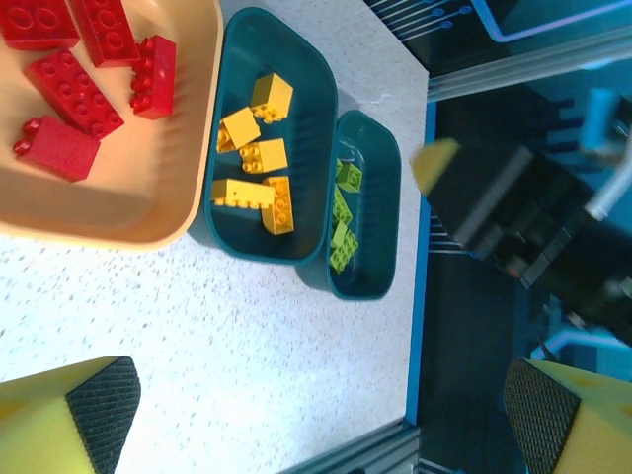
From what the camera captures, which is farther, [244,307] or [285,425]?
[285,425]

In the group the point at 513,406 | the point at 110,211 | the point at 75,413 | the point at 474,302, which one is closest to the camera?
the point at 75,413

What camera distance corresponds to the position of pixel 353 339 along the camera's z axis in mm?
602

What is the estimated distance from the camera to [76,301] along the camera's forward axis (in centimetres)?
30.6

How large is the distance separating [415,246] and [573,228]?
0.557 meters

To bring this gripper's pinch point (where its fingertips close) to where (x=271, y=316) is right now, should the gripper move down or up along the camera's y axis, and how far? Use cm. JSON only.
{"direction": "down", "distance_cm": 6.3}

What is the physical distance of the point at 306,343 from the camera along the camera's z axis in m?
0.518

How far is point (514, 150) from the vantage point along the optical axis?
0.199m

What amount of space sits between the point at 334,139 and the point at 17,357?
0.361m

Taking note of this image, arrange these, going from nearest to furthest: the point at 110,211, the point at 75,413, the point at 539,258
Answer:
the point at 75,413 → the point at 539,258 → the point at 110,211

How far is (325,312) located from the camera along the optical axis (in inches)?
21.64

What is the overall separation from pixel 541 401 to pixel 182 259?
348mm

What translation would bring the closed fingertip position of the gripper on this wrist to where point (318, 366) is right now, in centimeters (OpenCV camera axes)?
(0.2, 14.8, 44.5)

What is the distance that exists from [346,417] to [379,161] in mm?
398

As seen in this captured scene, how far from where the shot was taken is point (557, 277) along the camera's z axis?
0.744 feet

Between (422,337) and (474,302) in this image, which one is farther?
(422,337)

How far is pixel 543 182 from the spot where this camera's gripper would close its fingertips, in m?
0.176

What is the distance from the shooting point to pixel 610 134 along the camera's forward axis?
0.726 ft

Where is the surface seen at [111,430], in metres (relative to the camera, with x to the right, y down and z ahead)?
(-0.044, 0.042, 0.082)

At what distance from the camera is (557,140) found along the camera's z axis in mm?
703

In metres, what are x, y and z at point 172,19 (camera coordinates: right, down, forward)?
(-0.131, -0.198, 0.347)

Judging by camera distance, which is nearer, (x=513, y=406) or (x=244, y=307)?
(x=513, y=406)

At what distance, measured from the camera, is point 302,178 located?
1.553ft

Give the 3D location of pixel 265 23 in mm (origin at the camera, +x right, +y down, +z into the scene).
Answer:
(-51, -213, 382)

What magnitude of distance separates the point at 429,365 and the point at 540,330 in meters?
0.225

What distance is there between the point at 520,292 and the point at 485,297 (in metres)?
0.064

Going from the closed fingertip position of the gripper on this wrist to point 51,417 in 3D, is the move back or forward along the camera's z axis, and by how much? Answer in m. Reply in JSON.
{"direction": "back", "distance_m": 0.029}
